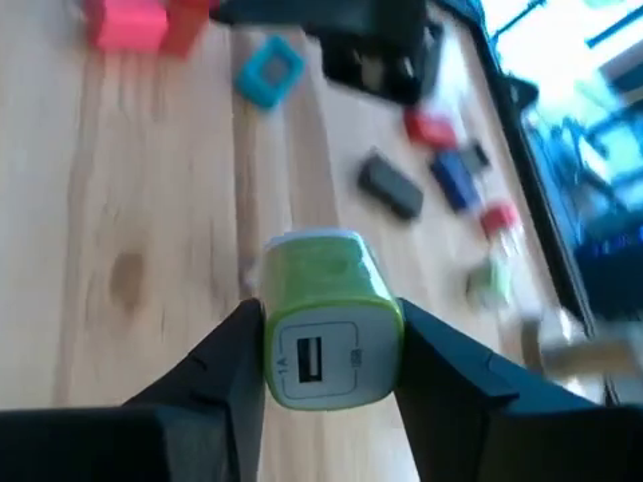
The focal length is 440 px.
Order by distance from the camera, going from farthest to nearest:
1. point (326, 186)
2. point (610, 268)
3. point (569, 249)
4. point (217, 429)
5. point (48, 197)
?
point (610, 268), point (569, 249), point (326, 186), point (48, 197), point (217, 429)

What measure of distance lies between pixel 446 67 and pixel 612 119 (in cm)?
374.9

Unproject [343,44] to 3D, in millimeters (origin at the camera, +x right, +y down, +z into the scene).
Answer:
(9, -84, 185)

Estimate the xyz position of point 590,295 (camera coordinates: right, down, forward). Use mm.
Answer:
(1645, 334, 2758)

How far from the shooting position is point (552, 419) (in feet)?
0.165

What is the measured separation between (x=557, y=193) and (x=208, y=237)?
10.710 ft

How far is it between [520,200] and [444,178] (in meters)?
0.165

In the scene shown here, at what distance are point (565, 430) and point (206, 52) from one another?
0.334m

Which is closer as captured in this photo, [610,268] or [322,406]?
[322,406]

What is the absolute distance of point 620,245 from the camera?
273.2cm

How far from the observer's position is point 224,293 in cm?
25.3

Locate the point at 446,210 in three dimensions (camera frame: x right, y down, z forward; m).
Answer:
(0.123, -0.030, 0.436)

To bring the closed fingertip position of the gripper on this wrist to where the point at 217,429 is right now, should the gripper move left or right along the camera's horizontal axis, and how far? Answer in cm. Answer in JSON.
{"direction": "left", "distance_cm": 1.6}

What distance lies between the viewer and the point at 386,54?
176 millimetres

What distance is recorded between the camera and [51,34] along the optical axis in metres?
0.245

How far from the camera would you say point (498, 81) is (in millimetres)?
623

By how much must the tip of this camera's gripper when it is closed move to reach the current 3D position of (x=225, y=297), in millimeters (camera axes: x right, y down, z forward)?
(-60, 15, 143)

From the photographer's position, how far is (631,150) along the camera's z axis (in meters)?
3.388

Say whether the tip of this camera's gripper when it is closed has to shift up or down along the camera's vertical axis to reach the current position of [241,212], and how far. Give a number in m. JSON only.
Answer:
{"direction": "up", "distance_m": 0.037}

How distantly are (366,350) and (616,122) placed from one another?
4.247m

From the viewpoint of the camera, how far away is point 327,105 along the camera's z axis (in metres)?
0.383

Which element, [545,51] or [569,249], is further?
[545,51]

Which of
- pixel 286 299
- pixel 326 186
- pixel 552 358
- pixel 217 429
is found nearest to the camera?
pixel 217 429

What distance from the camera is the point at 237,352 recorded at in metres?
0.074

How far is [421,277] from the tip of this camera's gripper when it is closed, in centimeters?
27.5

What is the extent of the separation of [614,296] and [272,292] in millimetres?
3128

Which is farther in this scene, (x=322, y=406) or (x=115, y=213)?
(x=115, y=213)
